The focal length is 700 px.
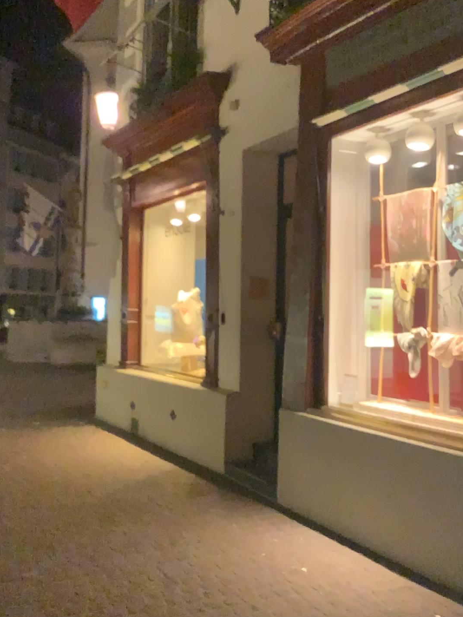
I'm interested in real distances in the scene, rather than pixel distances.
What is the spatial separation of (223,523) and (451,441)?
5.31 feet

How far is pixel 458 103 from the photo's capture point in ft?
13.6

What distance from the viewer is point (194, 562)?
160 inches

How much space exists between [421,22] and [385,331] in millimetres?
2028

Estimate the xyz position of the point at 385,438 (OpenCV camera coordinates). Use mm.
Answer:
(910, 765, 4214)

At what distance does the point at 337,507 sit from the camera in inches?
182

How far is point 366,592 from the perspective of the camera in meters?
3.71

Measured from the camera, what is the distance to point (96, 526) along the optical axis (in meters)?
4.63

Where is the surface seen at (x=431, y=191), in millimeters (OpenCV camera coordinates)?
(1270, -744, 4451)

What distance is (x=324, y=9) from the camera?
4.88m

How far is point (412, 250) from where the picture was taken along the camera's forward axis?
465cm

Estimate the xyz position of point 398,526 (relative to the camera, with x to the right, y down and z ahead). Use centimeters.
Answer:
(95, 124, 410)

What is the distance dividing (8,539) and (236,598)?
1627mm

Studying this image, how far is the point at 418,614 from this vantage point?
346 centimetres

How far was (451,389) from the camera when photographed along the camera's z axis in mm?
4355
